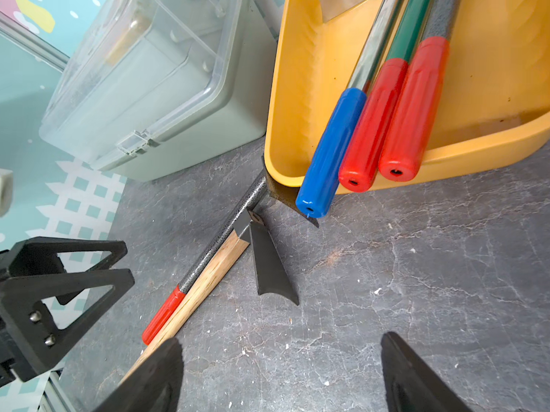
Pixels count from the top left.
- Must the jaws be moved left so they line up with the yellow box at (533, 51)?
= no
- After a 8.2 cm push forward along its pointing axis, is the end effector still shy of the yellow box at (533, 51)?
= yes
